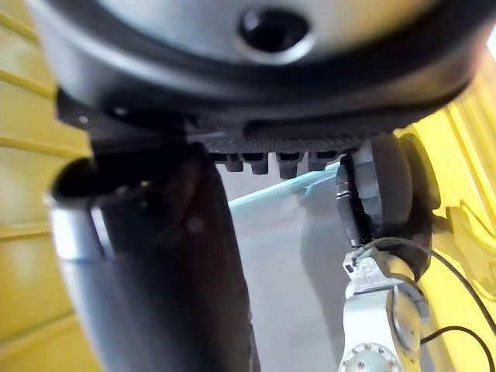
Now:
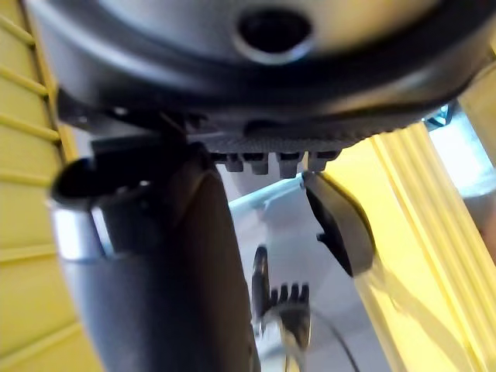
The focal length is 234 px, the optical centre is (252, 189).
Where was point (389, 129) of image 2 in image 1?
on the gripper
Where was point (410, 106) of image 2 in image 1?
on the gripper
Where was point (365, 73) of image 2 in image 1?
on the gripper
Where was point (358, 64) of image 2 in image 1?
on the gripper
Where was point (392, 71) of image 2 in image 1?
on the gripper
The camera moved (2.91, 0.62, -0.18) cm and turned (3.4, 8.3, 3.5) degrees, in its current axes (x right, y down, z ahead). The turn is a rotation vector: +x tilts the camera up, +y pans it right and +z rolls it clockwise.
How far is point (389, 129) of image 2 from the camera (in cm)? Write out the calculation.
Same point in image 1: it moves with the camera, so can't triangulate
Depth ≈ 7.0 cm
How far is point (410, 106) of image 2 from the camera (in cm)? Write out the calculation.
Same point in image 1: it moves with the camera, so can't triangulate
Depth ≈ 6.2 cm
